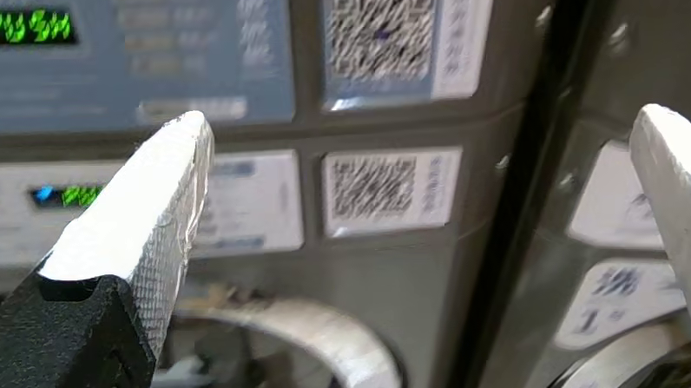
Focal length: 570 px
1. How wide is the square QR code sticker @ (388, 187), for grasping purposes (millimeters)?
102
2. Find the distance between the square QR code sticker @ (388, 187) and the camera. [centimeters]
43.2
